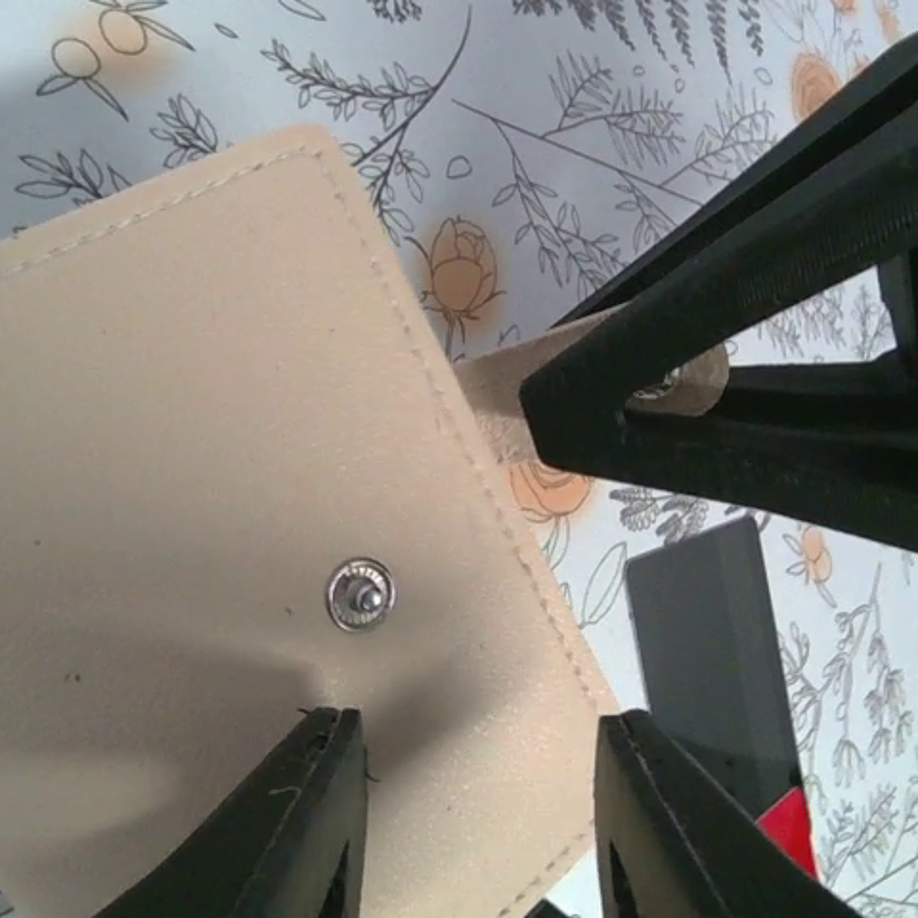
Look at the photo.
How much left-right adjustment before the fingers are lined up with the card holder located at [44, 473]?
Approximately 4.5 cm to the left.
